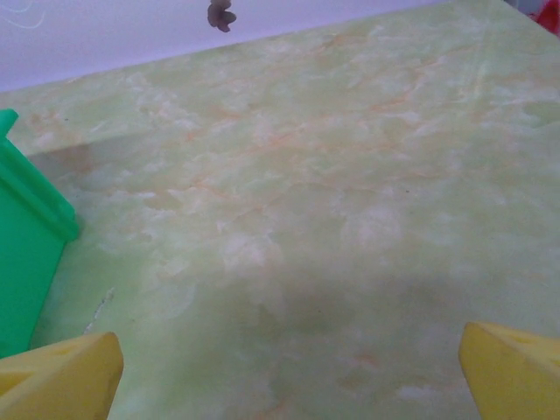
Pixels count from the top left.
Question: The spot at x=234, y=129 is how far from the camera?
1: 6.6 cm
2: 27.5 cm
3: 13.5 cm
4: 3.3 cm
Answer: 2

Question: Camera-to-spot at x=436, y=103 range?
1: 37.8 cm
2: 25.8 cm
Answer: 2

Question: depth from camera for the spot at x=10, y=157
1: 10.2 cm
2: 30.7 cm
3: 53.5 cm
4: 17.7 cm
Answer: 4

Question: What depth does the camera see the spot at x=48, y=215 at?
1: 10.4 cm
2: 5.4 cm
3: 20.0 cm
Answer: 3

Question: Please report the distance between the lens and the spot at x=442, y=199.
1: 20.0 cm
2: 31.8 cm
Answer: 1

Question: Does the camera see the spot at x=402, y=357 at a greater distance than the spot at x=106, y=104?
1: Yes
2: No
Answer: 2

